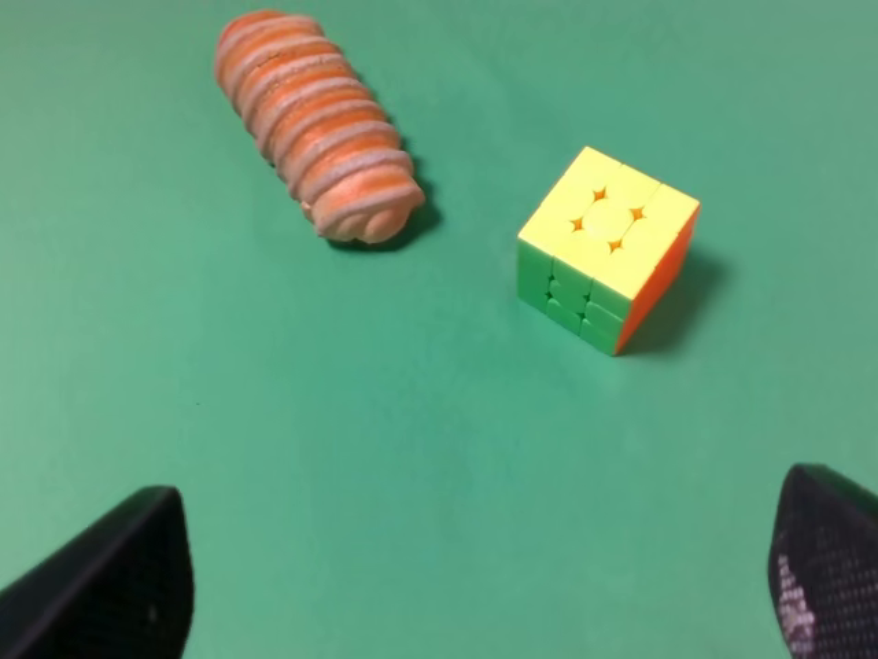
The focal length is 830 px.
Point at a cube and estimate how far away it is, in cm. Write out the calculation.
Position in the image: (605, 240)
Opposite edges: (554, 319), (649, 177)
Apparent size = sqrt((649 - 554)^2 + (319 - 177)^2) = 171 px
Real size: about 6.9 cm
Depth = focal length * real size / apparent size = 830 * 6.9 / 171 = 33.5 cm
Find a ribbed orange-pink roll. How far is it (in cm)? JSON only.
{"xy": [324, 133], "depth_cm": 35.3}
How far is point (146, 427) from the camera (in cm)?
34.6
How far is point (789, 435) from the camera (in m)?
0.320
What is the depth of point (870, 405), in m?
0.324
